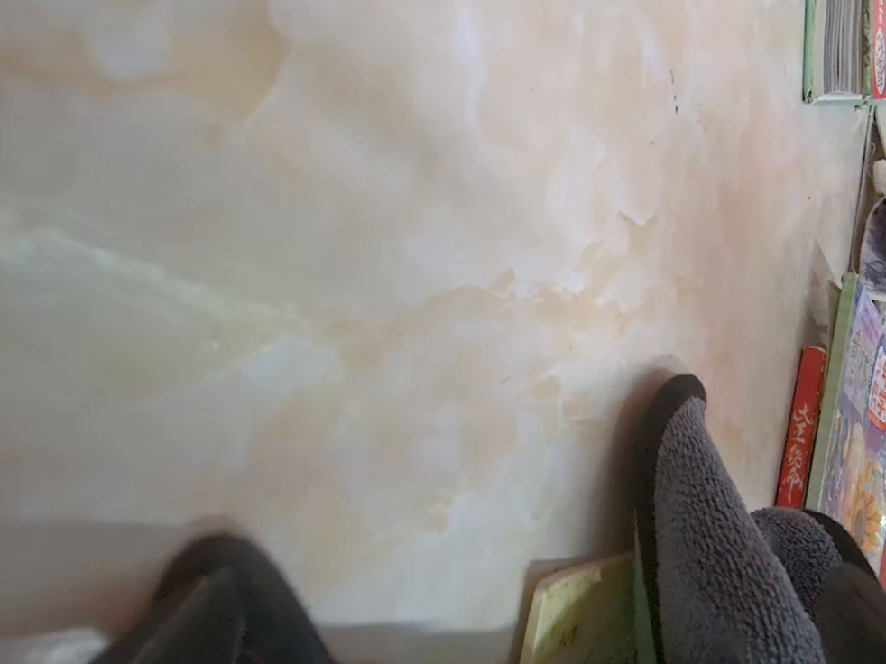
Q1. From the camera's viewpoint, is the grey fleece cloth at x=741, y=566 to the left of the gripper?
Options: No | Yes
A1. No

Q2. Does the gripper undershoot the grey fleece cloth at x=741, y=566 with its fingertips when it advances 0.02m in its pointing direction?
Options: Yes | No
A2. Yes

